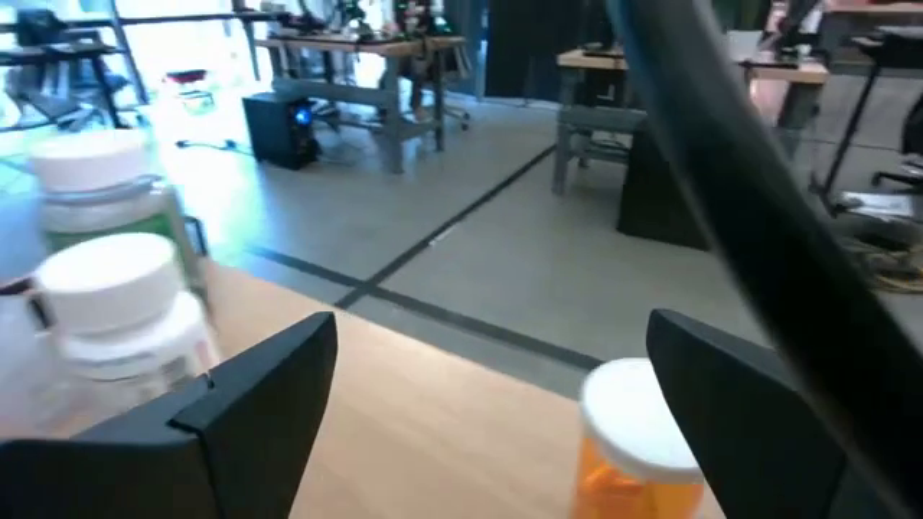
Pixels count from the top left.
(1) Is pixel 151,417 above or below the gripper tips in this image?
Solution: Below.
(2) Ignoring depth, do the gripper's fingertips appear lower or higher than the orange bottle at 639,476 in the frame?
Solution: Higher.
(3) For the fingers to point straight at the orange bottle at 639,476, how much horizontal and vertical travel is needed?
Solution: Right: 4.2 centimeters, down: 5.3 centimeters.
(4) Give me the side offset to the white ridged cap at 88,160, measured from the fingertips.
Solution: Left: 18.4 centimeters.
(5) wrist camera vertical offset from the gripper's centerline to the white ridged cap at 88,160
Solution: Up: 2.1 centimeters.
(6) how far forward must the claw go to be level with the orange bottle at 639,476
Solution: 0.9 centimeters.
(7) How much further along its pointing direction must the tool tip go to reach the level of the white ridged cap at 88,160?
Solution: 12.2 centimeters.
